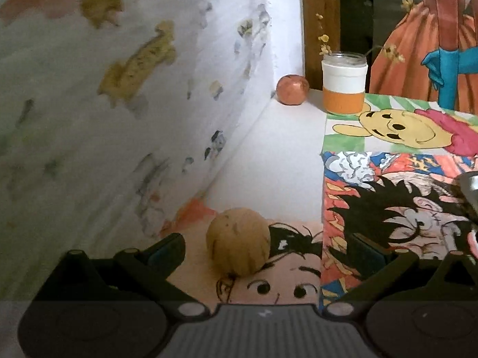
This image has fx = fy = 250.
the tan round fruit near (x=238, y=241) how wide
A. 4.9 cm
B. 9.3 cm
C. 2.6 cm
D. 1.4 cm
A
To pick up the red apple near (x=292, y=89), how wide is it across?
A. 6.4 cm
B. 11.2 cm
A
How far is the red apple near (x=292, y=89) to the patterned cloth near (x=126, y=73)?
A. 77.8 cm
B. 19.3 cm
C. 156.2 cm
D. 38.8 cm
D
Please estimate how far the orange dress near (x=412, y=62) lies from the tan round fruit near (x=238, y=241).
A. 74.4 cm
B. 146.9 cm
A
